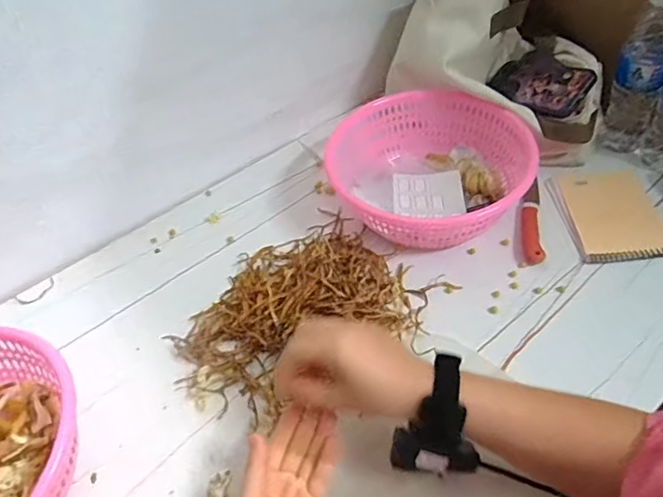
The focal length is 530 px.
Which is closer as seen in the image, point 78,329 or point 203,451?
point 203,451

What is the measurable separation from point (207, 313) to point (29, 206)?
24.2cm

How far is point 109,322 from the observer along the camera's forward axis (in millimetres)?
637

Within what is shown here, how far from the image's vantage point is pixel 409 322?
1.850 feet

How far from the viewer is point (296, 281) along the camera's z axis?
605 mm

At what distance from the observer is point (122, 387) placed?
0.571m

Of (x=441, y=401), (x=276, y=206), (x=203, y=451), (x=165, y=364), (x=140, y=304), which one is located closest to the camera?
(x=441, y=401)

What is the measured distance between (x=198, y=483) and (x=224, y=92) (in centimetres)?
47.1

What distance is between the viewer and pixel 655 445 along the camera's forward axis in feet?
1.131

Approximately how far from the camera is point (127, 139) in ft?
2.145

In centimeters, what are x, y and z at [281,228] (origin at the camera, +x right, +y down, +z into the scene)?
(-6.4, -2.7, 69.3)

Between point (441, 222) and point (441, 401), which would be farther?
point (441, 222)

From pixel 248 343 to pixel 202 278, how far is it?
0.123 metres

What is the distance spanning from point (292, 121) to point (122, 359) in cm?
39.8

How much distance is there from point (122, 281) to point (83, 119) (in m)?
0.196

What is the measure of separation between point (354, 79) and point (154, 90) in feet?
1.002

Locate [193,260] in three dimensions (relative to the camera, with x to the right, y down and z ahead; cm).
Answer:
(-17.3, 1.5, 68.3)

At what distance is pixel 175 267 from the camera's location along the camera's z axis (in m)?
0.681

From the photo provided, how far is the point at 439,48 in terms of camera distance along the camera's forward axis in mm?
678

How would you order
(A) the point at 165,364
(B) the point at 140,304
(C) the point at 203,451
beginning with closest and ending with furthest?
(C) the point at 203,451, (A) the point at 165,364, (B) the point at 140,304

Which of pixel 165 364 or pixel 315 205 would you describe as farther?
pixel 315 205

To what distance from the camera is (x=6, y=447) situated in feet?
1.651

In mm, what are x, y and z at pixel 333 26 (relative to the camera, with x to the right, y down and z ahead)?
(4, -315, 748)
